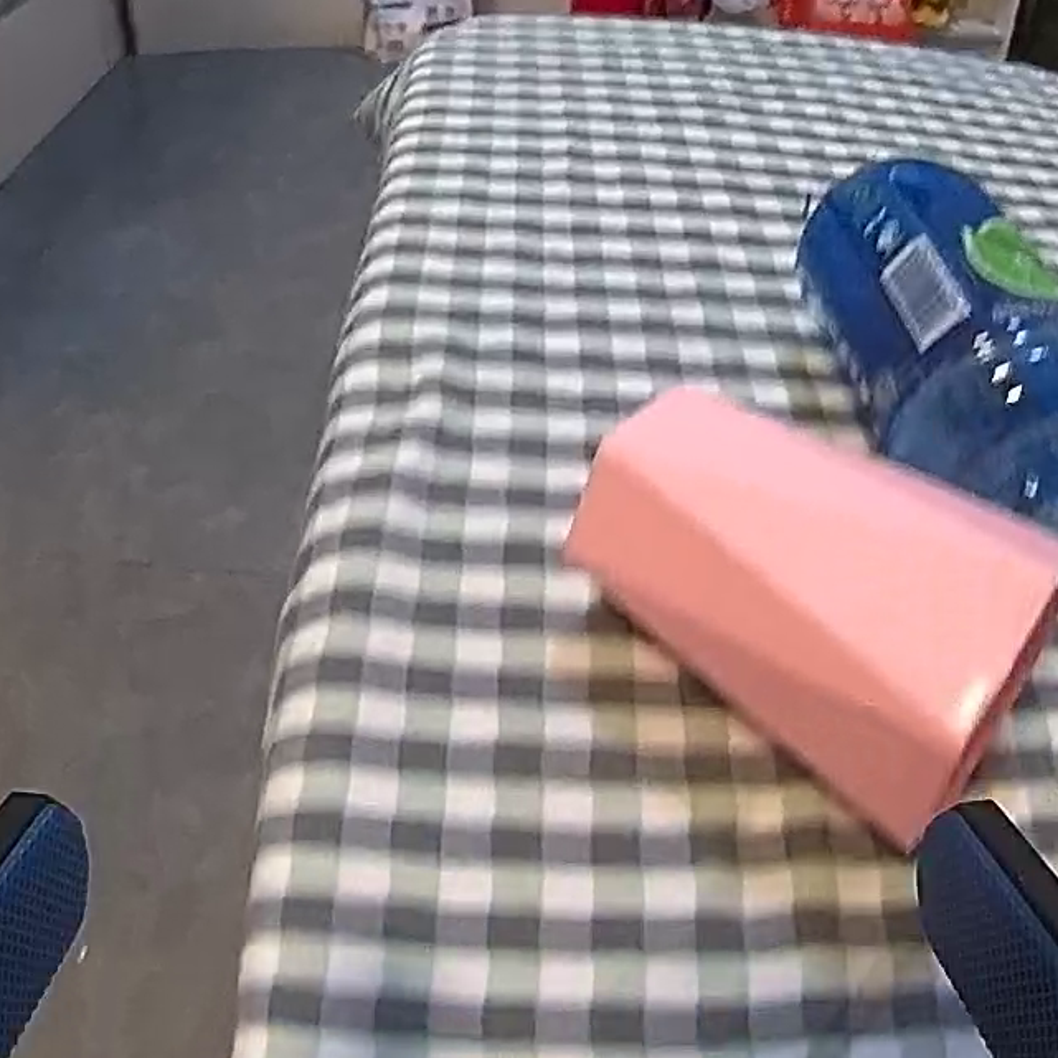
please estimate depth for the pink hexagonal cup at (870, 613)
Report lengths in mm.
I'd estimate 170 mm.
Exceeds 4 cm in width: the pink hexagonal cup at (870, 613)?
yes
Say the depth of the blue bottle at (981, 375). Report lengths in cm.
Estimated at 21.3 cm.
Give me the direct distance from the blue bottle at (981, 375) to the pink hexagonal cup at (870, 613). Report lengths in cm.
About 7.9 cm, straight-line.
